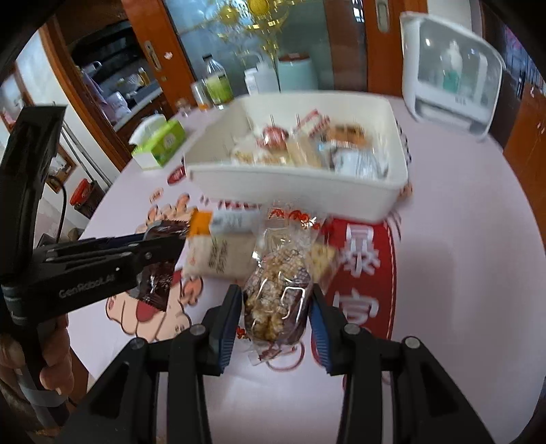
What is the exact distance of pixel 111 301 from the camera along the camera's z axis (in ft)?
0.911

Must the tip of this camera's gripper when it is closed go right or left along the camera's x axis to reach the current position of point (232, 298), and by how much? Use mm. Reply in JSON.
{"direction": "left", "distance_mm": 22}

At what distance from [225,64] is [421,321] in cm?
84.9

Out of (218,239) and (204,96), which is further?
(204,96)

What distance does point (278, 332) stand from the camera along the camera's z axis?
95 millimetres

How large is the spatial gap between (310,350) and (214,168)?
0.249 meters

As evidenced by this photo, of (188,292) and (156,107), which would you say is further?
(156,107)

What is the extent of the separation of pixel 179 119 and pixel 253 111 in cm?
40.9

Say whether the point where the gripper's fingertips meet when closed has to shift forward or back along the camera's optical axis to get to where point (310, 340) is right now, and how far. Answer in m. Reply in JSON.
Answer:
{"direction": "forward", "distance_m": 0.075}

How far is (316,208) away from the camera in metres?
0.273

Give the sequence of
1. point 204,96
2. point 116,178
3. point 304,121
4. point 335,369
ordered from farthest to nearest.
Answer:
point 116,178 > point 204,96 > point 304,121 > point 335,369

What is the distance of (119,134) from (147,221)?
1.207 metres

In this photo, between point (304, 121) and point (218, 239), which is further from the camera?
point (304, 121)

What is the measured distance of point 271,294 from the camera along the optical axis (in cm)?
10.1

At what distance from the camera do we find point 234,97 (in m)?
0.626

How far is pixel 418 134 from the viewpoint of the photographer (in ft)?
1.139

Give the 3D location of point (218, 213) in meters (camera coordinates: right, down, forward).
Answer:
(-0.081, -0.032, 0.298)

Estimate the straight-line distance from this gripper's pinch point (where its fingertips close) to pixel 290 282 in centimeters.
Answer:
2.9

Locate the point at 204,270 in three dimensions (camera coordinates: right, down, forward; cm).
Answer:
(-9.1, 4.6, 26.2)

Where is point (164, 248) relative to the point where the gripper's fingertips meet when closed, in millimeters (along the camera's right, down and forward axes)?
(-83, -27, 12)

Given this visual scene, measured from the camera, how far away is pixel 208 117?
1.844 ft

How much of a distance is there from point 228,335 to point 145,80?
1.983 metres

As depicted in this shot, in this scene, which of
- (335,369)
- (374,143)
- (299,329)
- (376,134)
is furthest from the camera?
(376,134)

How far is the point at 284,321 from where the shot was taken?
9.6cm

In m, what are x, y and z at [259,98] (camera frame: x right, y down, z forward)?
(-0.030, -0.289, 0.375)

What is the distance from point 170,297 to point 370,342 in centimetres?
27.4

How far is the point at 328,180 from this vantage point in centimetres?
21.6
